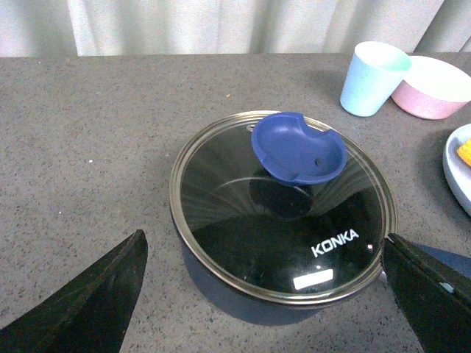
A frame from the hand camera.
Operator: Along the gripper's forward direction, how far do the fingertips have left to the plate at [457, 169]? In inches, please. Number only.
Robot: 9.7
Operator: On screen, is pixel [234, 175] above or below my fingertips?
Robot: above
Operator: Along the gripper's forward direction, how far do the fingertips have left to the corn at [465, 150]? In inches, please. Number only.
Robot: 10.2
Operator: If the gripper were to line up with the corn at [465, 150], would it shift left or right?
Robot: right
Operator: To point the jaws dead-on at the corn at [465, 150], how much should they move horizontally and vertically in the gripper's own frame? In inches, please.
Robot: right: 11.1 and down: 3.2
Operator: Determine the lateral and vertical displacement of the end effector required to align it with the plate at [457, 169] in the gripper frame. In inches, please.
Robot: right: 10.7 and down: 4.0
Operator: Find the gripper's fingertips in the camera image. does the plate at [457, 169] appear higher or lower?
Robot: higher
